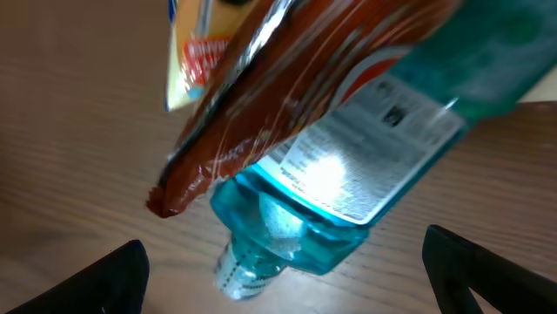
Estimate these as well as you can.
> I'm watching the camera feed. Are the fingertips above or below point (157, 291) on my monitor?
above
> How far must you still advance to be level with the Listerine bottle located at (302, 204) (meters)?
approx. 0.026 meters
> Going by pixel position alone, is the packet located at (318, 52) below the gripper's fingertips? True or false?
false
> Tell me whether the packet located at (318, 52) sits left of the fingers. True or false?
false
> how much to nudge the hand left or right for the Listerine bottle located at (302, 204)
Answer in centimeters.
right: 1.1 centimeters
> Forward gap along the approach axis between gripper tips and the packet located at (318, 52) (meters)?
approx. 0.014 meters
